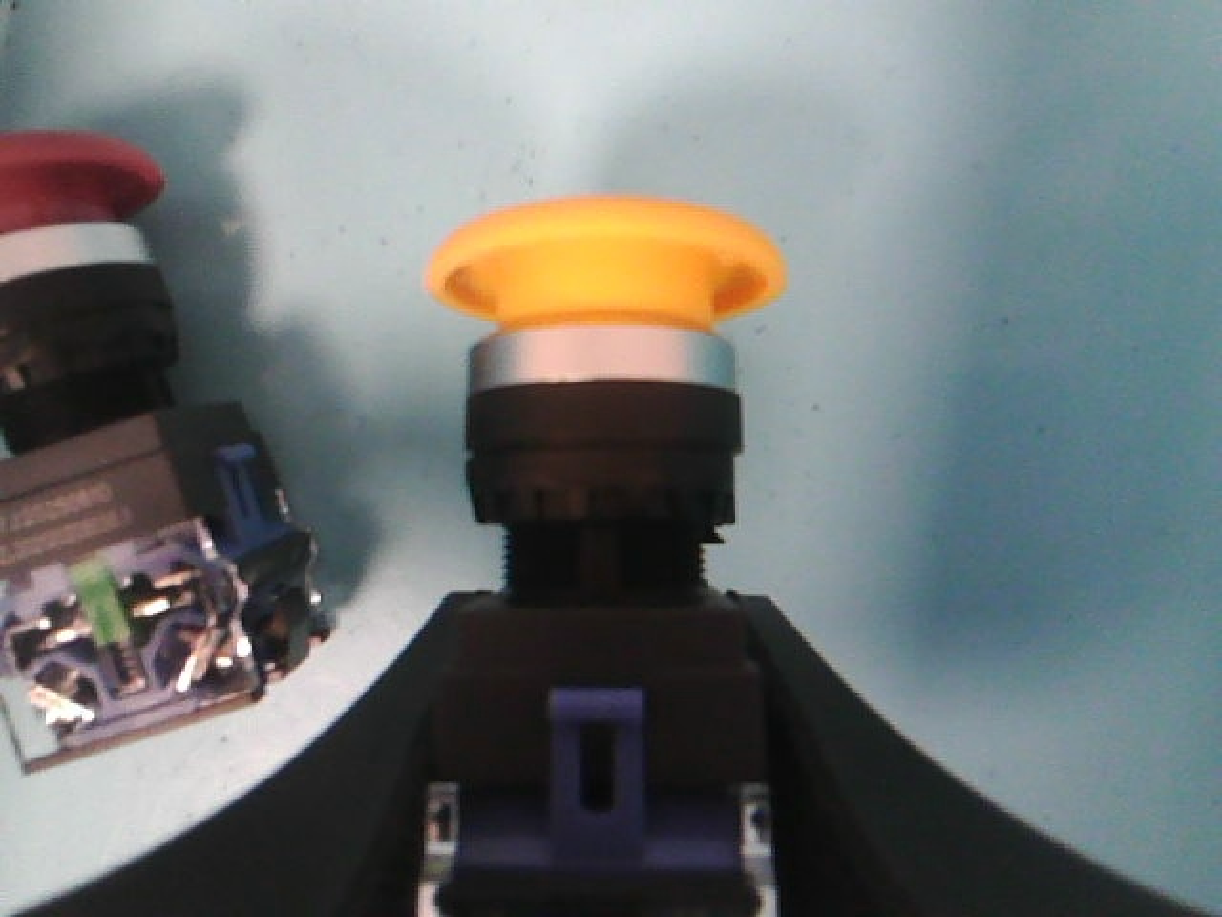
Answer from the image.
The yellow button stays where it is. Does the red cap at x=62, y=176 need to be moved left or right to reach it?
right

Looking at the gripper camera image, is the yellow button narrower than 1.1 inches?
yep

